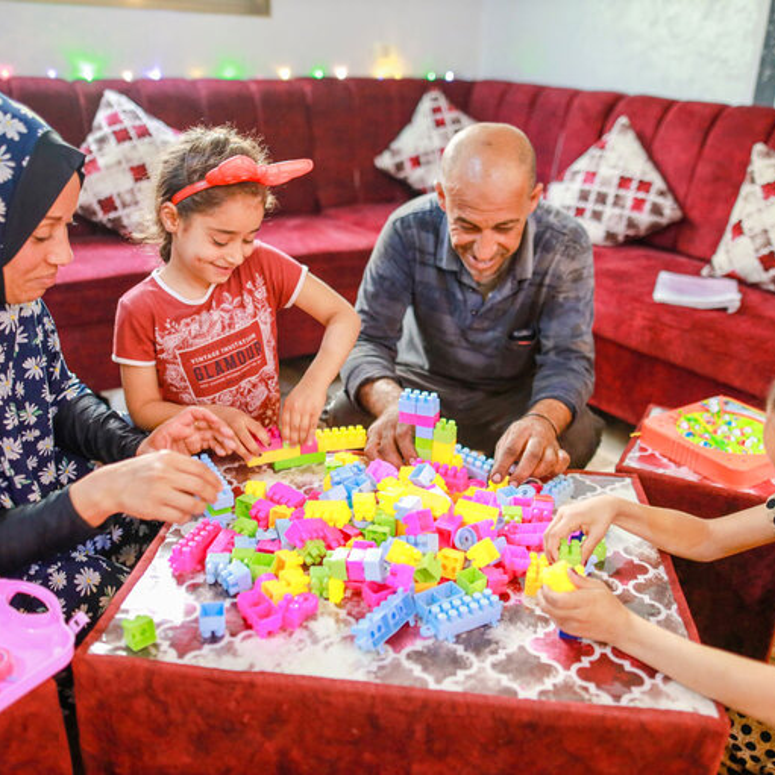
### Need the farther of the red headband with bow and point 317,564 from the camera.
The farther one is the red headband with bow.

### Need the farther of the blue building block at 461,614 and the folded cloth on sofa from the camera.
The farther one is the folded cloth on sofa.

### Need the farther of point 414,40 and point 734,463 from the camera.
The farther one is point 414,40.

